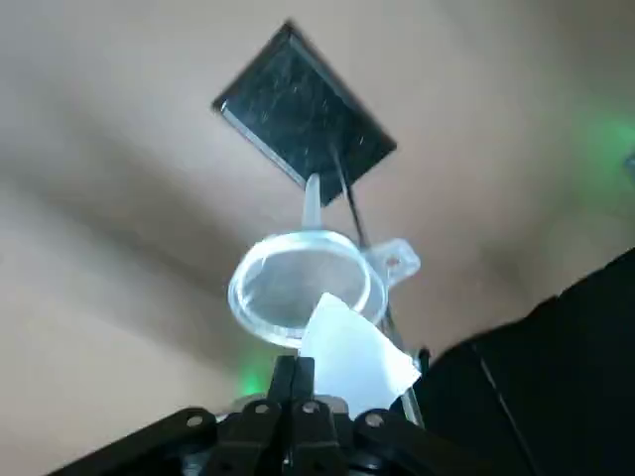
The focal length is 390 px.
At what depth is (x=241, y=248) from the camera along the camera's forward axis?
0.591 meters

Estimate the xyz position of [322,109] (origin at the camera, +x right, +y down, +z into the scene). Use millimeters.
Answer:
(5, -159, 467)

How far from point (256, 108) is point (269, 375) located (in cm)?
54.0

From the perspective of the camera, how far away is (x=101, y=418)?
0.810m

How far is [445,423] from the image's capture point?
77.0 cm

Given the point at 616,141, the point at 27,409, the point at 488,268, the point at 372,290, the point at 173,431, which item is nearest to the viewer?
the point at 173,431

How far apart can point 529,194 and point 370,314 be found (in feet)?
1.558

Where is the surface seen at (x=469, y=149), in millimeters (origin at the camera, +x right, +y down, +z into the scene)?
(211, -127, 535)

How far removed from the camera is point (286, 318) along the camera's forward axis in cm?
23.5

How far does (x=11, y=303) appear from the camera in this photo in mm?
604

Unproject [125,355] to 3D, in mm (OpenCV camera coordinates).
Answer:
(-355, 213, 701)

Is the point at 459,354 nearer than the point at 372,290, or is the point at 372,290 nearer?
the point at 372,290

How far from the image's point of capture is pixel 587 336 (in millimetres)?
669

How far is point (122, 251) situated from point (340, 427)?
552 mm

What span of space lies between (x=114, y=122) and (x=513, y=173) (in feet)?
1.796

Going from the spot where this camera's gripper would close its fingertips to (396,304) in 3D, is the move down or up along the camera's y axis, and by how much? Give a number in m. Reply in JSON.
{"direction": "down", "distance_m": 0.065}

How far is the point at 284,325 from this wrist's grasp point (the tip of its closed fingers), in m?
0.080

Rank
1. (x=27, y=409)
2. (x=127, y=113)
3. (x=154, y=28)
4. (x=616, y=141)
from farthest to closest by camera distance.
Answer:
(x=27, y=409), (x=616, y=141), (x=127, y=113), (x=154, y=28)

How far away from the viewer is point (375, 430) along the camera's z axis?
0.323 ft

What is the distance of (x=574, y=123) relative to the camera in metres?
0.530

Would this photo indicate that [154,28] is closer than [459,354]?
Yes

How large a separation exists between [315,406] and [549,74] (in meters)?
0.545

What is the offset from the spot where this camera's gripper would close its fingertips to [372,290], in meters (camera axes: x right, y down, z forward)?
(0.040, -0.025, 0.072)

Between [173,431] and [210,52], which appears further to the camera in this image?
[210,52]

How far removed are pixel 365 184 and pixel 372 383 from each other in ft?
1.341

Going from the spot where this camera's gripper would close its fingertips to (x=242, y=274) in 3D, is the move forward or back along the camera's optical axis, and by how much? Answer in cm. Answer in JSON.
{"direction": "forward", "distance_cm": 6.5}

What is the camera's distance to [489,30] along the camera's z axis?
44.8 cm
